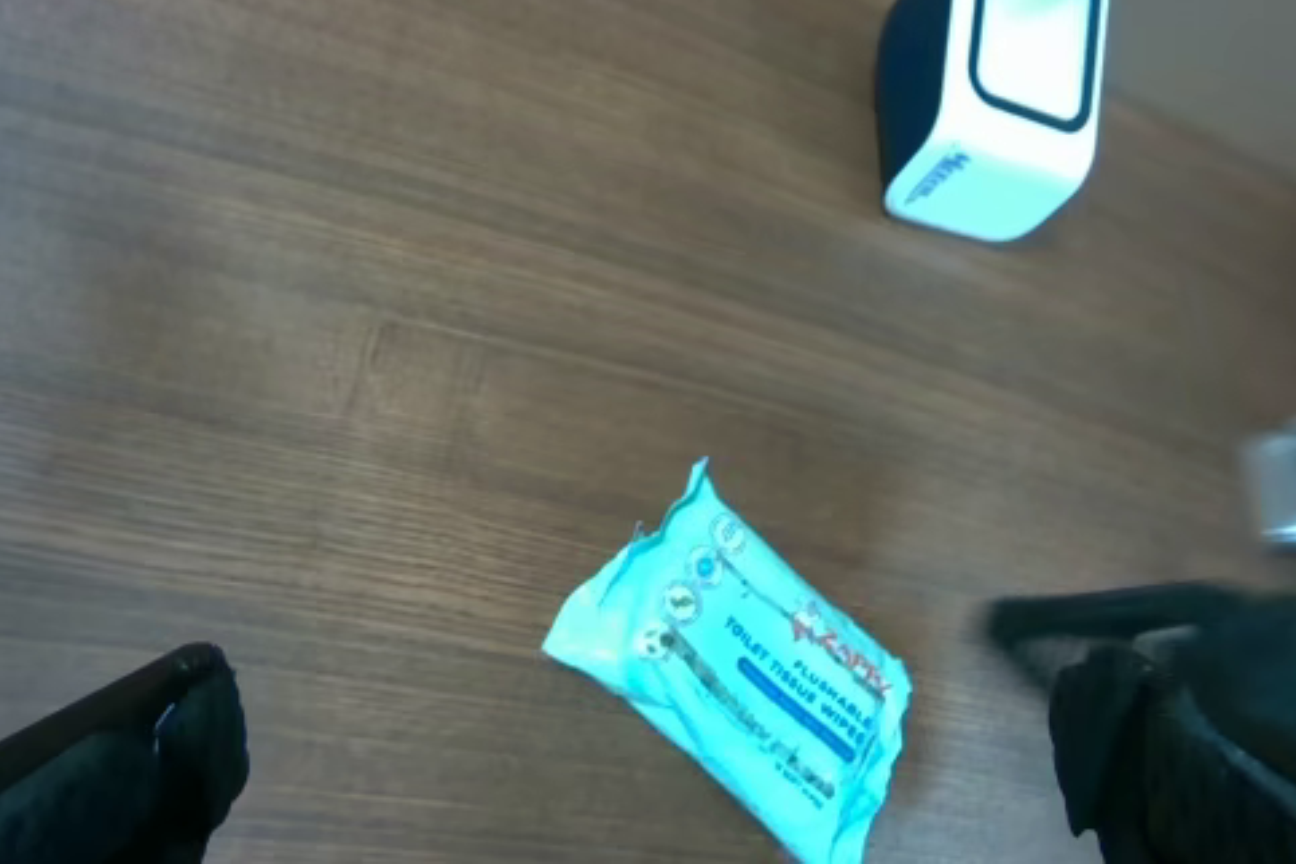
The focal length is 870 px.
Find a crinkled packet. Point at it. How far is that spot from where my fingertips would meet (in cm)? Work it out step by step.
Where the fingertips would meet: at (655, 691), depth ≈ 9.5 cm
Crinkled packet: at (704, 634), depth ≈ 28.1 cm
Forward = object depth − fingertip depth = 28.1 − 9.5 = 18.6 cm
Right of the fingertips ≈ 1.4 cm
Down from the fingertips ≈ 4.7 cm
Distance = √(forward² + right² + down²) = √(18.6² + 1.4² + 4.7²) = 19.2 cm
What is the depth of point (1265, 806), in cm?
6.8
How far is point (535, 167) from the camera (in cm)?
35.2
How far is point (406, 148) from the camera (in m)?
0.332
